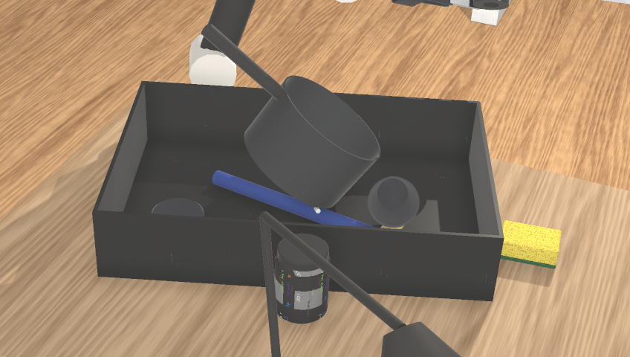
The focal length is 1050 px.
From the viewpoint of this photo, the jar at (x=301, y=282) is 1.48 m away.
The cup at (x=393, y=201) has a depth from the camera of 1.74 m.
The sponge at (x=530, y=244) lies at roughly 1.66 m from the camera.
